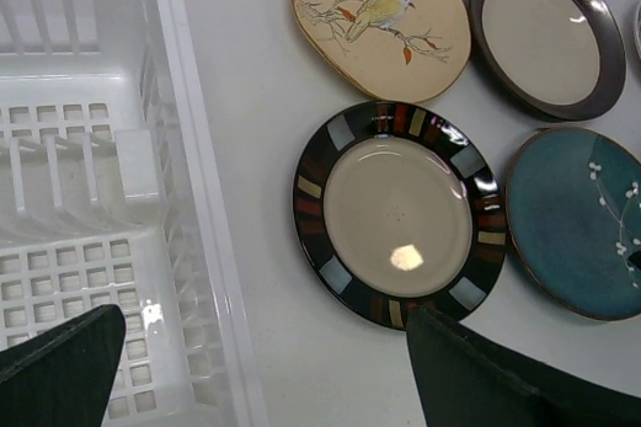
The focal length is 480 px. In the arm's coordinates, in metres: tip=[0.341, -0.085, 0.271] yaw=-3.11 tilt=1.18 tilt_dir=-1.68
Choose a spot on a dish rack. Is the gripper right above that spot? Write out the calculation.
Dish rack: pixel (57, 185)
Spot straight below the gripper: (180, 361)
Error right in the image ≈ -0.103 m
Error up in the image ≈ 0.132 m
Image right, in the arm's axes = (cos(yaw), sin(yaw)) = (cos(-3.11), sin(-3.11)) = (-1.000, -0.032)
Image up, in the arm's axes = (-sin(yaw), cos(yaw)) = (0.032, -1.000)
Move = error right × image right + error up × image up = -0.103 × (-1.000, -0.032) + 0.132 × (0.032, -1.000) = (0.107, -0.129) m
Target = tip + move = (0.341, -0.085) + (0.107, -0.129) = (0.448, -0.214) m
Length of the move = √(0.107² + (-0.129)²) = 0.168 m
Lined up (within 0.02 m)? 0.168 ≥ 0.02, so no
